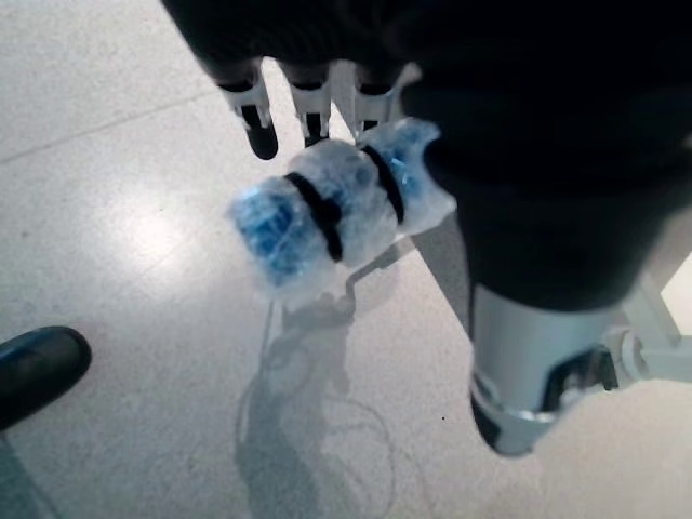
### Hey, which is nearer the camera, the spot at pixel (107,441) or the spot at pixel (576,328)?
spot at pixel (576,328)

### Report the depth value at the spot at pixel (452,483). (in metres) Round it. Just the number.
0.45

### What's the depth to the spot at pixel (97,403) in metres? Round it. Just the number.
0.35

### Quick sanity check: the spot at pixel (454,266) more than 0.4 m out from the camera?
yes

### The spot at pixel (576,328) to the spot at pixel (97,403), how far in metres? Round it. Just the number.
0.44

